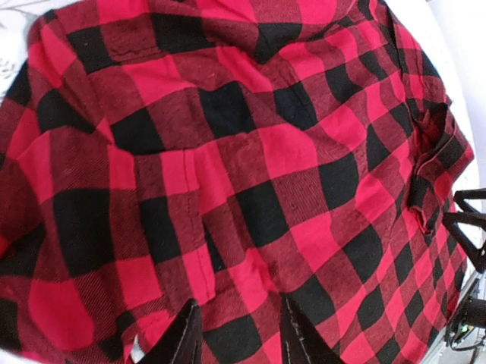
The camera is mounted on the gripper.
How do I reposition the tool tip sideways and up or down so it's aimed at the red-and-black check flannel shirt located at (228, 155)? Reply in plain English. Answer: Approximately 0.3 inches left and 1.0 inches up.
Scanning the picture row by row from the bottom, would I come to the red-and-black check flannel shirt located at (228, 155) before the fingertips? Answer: No.
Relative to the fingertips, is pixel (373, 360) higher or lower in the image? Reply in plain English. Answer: Pixel (373, 360) is lower in the image.
